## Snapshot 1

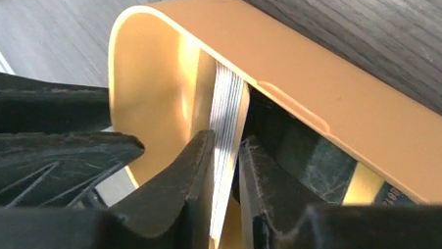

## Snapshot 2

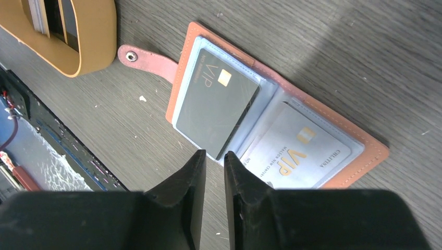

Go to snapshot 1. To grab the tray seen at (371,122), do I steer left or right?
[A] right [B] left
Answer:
A
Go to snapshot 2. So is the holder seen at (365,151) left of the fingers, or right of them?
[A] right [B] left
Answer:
A
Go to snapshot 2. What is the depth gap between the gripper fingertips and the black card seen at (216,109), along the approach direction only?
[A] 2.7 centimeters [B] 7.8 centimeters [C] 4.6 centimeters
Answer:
C
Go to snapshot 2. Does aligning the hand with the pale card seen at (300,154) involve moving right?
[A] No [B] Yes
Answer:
B
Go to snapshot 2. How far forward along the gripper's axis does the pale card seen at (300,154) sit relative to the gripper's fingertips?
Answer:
0.5 centimeters
